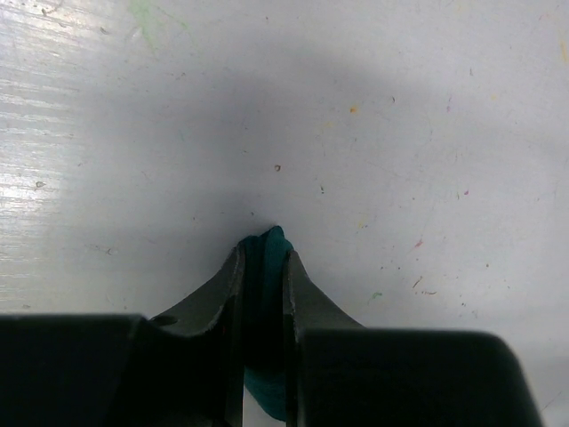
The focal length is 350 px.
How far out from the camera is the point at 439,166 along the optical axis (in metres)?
0.189

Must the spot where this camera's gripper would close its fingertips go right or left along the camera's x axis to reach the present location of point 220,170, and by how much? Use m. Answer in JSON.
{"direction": "left", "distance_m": 0.020}

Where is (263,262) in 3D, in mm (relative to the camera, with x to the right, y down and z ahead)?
(-8, 19, 144)

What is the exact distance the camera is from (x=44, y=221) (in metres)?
0.124

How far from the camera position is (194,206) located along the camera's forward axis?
0.143 meters

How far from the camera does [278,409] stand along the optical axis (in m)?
0.144

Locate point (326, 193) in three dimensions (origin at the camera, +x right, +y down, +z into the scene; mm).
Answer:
(21, -11, 167)

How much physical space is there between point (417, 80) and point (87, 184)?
15.0 cm

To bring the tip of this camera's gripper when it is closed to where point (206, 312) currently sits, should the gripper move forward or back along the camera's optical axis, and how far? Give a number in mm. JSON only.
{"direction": "back", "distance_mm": 68}

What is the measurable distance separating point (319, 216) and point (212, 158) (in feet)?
0.196

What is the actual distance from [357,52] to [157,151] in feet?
0.305

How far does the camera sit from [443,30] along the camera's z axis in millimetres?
160

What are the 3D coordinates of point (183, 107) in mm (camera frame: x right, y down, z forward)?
(-37, -40, 129)

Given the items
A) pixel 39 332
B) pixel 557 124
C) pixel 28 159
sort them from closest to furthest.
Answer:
pixel 39 332, pixel 28 159, pixel 557 124

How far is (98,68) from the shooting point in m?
0.114

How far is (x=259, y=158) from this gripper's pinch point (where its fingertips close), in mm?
42

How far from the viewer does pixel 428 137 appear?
179mm

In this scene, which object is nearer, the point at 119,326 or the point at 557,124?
the point at 119,326

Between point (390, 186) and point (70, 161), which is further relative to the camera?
point (390, 186)

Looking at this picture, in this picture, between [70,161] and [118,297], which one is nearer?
[70,161]

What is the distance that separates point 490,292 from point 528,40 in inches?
6.50

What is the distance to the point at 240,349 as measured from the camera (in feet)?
0.302

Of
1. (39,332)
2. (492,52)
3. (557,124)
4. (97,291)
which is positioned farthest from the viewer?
(557,124)

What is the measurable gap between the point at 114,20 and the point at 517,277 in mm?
297

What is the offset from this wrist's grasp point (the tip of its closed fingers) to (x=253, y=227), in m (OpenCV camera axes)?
(-0.007, -0.012, 0.008)

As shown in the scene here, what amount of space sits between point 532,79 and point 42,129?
23.9 centimetres

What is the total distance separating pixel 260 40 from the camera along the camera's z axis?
0.430 feet
